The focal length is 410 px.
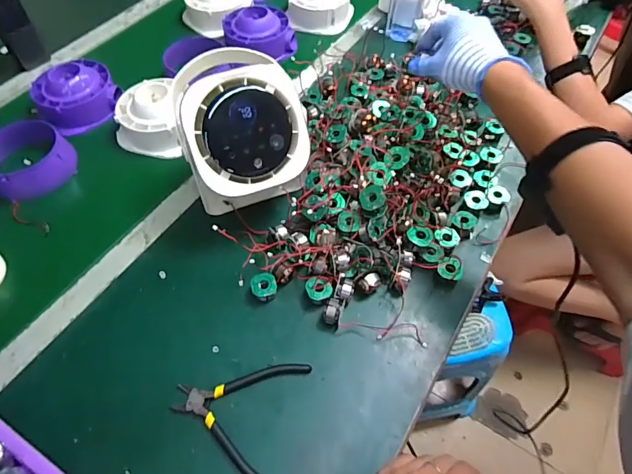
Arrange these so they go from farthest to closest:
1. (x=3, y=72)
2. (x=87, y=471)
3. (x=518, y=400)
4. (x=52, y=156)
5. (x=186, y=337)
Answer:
(x=518, y=400) > (x=3, y=72) > (x=52, y=156) > (x=186, y=337) > (x=87, y=471)

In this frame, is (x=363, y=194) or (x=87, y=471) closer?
(x=87, y=471)

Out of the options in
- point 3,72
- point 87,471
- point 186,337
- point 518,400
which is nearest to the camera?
point 87,471

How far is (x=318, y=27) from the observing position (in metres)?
0.820

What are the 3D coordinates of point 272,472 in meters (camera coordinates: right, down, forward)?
(-0.044, 0.231, 0.408)

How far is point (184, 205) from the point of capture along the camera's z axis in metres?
0.594

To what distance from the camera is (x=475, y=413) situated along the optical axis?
3.858 feet

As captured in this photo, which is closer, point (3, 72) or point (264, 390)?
point (264, 390)

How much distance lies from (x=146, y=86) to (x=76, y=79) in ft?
0.445

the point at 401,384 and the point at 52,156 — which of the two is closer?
the point at 401,384

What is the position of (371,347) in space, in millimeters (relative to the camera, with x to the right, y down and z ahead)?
(63, 128, 482)

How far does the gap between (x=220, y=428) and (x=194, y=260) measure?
210 mm

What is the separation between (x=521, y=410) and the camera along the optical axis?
1.140 meters

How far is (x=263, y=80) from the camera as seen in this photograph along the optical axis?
48.3 cm

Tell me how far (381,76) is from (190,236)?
1.451 ft

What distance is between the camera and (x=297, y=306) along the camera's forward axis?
1.677 ft

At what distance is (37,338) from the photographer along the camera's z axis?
0.477m

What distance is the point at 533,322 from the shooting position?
1.213m

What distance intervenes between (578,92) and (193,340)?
2.293ft

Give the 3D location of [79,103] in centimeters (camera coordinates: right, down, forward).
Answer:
(-39.0, -22.0, 66.0)

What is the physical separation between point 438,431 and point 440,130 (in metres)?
0.827

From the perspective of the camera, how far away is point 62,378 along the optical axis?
44.7cm

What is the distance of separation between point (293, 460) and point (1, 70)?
0.839 m
